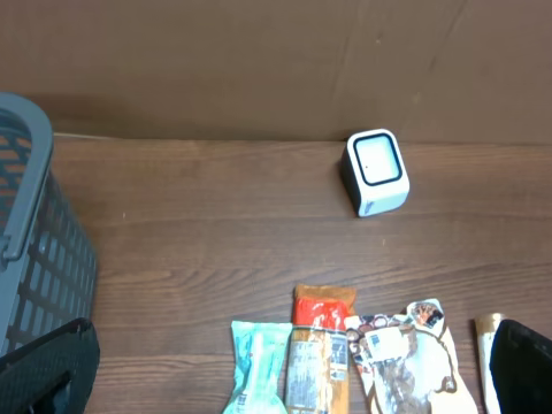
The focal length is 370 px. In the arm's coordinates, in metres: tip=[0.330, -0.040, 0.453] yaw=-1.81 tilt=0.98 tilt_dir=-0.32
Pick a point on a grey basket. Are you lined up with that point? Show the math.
Grey basket: at (8, 263)
Going straight down, the gripper lands at: (247, 405)
Offset right in the image ≈ -0.208 m
Offset up in the image ≈ 0.091 m
Image right, in the arm's axes = (cos(yaw), sin(yaw)) = (cos(-1.81), sin(-1.81)) = (-0.237, -0.972)
Image up, in the arm's axes = (-sin(yaw), cos(yaw)) = (0.972, -0.237)
Move = offset right * image right + offset up * image up = -0.208 * (-0.237, -0.972) + 0.091 * (0.972, -0.237) = (0.138, 0.181) m
New position = tip + move = (0.330, -0.040) + (0.138, 0.181) = (0.468, 0.141) m
Length of the move = sqrt(0.138^2 + 0.181^2) = 0.228 m
Lined up (within 0.02 m)? 0.228 >= 0.02, so no
